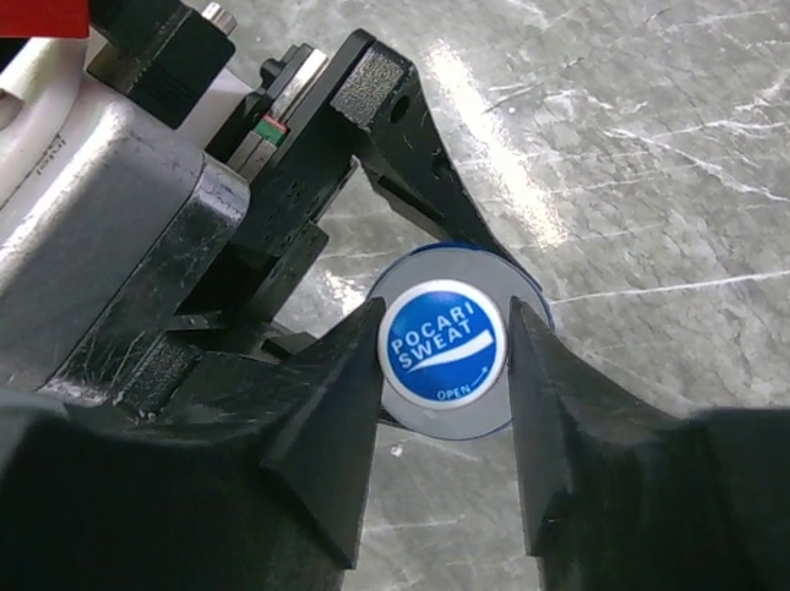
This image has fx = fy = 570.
The separation between the fingertips and the blue cap measures two centimetres.
